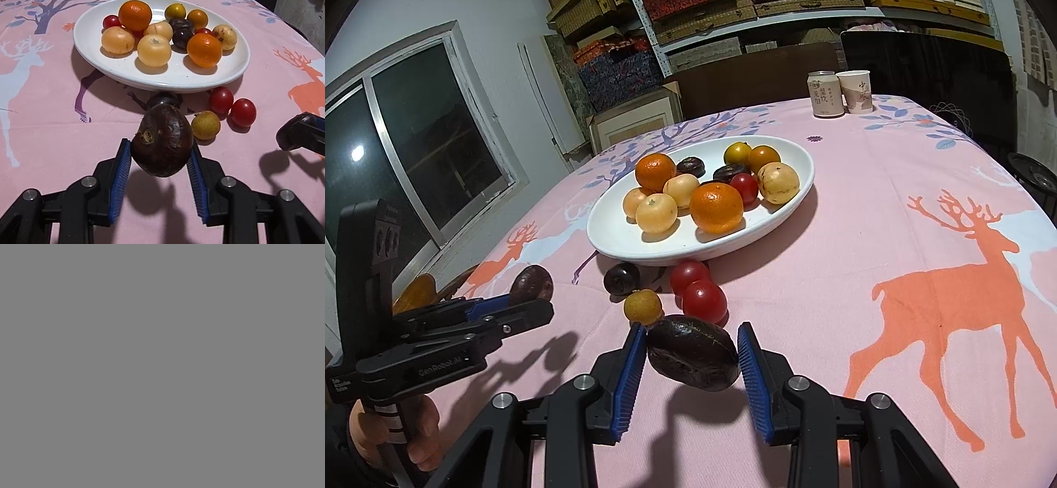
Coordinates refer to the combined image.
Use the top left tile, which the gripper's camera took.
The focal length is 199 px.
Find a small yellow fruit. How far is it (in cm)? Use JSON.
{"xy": [205, 125], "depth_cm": 17.9}
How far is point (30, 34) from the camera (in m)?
0.29
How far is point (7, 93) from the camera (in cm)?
19.6
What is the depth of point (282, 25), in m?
0.44
